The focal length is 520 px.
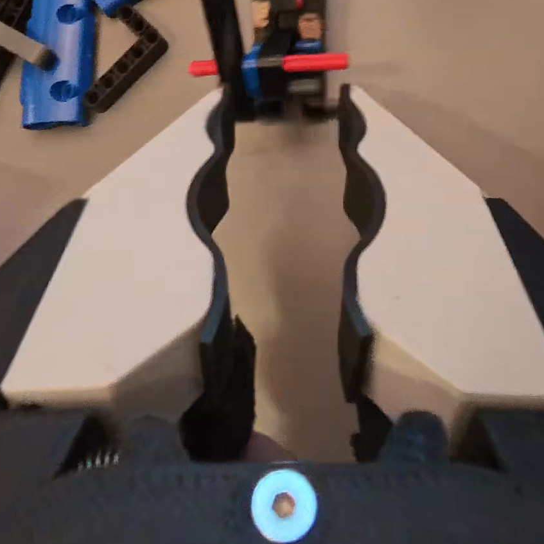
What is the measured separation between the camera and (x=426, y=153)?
10.1 cm

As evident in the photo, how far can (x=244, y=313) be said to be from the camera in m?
0.182

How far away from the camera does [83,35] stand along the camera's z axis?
186 mm

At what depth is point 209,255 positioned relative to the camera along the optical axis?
8.4 centimetres

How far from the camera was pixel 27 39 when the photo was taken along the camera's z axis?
7.10 inches

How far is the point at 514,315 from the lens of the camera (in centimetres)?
7.5

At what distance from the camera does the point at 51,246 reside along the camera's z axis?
0.086 m
